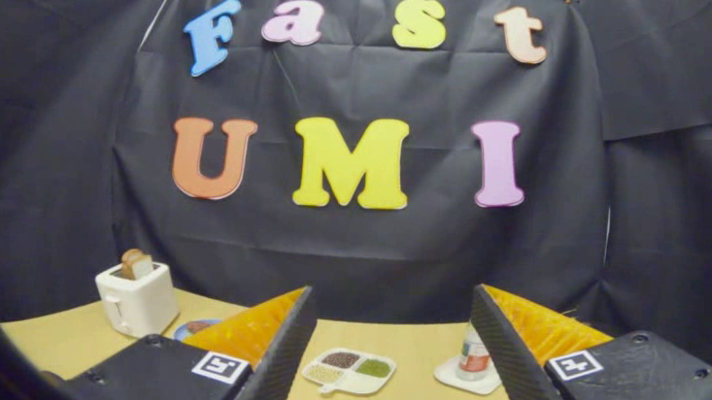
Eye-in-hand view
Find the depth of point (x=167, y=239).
roughly 95.8 cm

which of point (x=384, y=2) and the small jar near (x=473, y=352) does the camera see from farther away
point (x=384, y=2)

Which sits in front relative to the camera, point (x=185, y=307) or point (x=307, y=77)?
point (x=185, y=307)

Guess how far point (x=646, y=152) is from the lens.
roughly 63.7 cm

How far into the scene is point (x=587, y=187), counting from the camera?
roughly 83.5 cm

